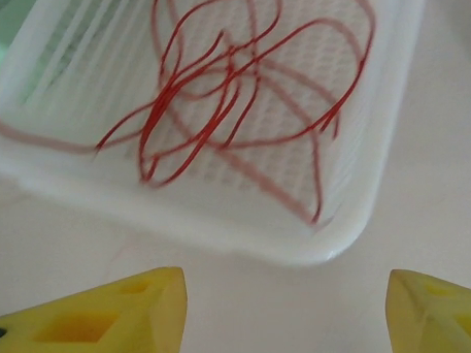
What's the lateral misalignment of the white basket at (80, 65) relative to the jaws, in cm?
left: 16.3
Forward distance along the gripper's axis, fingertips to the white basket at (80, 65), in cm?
24.3
